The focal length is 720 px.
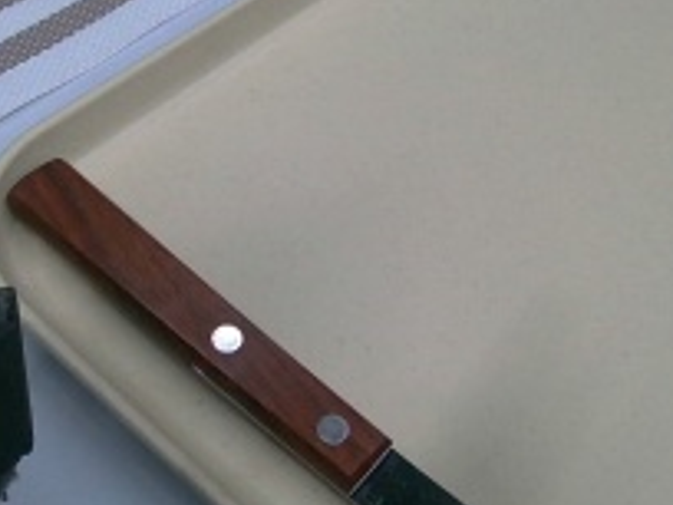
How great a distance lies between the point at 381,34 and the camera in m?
0.22

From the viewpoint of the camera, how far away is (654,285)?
175mm

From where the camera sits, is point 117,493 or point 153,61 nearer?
point 117,493

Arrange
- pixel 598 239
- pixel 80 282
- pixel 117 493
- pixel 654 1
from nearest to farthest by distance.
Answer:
pixel 117 493 < pixel 80 282 < pixel 598 239 < pixel 654 1

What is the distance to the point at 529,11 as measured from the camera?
0.23 m

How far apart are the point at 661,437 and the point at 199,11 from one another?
0.17 metres

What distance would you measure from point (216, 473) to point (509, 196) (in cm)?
10.1

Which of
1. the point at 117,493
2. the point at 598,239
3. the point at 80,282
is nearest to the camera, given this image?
the point at 117,493

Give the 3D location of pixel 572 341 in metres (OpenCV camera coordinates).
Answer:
(0.053, 0.020, 0.163)

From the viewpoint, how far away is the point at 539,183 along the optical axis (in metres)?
0.19

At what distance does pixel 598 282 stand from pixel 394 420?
6.3cm

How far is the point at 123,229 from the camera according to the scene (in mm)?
154

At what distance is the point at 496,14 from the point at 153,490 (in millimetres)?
174

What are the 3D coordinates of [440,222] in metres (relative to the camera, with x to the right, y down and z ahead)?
(0.025, -0.007, 0.178)

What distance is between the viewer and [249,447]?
0.14m

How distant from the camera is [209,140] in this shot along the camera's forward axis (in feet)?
0.60

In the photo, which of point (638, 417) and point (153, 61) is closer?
point (638, 417)

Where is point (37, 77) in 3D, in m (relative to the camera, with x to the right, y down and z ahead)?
(-0.082, -0.048, 0.194)

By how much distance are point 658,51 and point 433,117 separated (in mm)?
83

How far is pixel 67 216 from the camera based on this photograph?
0.15 metres

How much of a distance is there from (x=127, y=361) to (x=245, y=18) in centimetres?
10.4

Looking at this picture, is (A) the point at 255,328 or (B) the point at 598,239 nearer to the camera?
(A) the point at 255,328

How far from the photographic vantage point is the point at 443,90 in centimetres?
20.5
